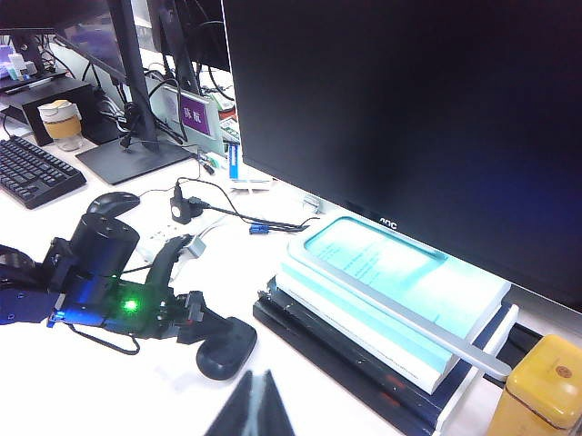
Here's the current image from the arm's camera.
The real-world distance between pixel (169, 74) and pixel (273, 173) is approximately 0.624 metres.
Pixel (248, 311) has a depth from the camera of 0.646 metres.
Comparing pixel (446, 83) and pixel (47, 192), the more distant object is pixel (47, 192).
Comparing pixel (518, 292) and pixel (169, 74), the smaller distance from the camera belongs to pixel (518, 292).
